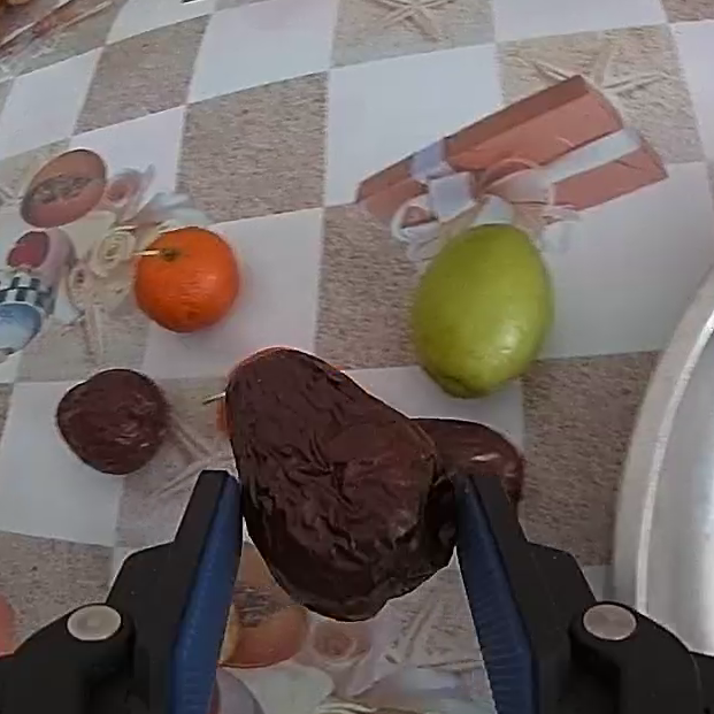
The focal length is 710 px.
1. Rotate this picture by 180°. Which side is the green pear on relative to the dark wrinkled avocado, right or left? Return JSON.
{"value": "left"}
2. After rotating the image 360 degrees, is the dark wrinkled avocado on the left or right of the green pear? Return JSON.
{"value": "left"}
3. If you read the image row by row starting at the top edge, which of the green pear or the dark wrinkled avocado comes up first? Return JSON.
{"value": "the green pear"}
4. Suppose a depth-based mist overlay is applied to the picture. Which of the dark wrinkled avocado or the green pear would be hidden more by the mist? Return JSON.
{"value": "the green pear"}
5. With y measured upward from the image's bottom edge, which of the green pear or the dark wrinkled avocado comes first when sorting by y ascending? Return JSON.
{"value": "the dark wrinkled avocado"}
